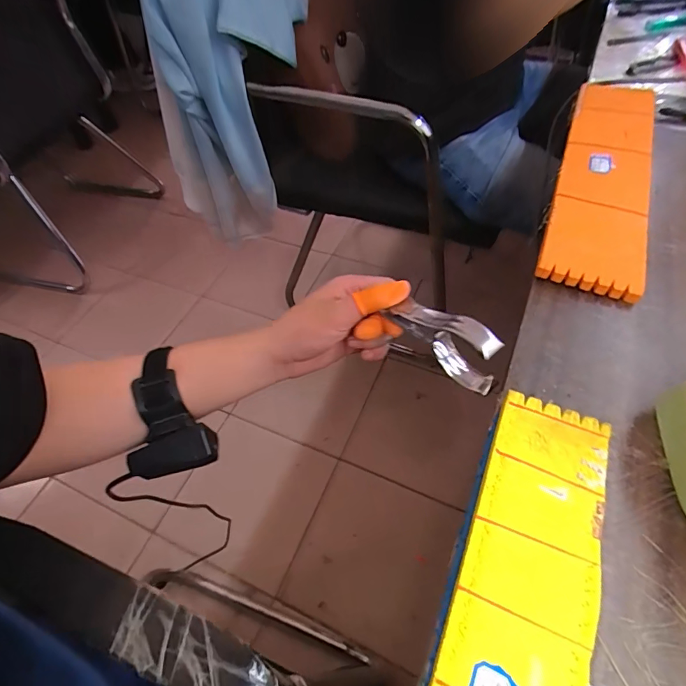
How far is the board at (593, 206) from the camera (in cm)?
42.7
